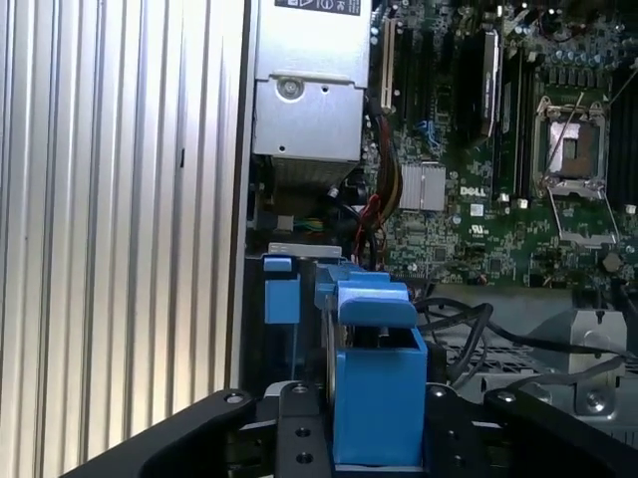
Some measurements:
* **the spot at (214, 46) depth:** 38.7 cm.
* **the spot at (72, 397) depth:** 36.8 cm.
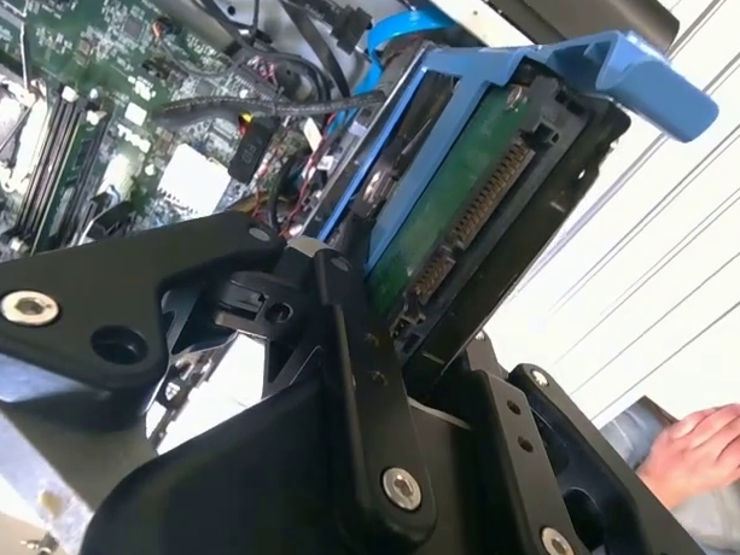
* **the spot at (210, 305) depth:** 10.3 cm.
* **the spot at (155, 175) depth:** 37.3 cm.
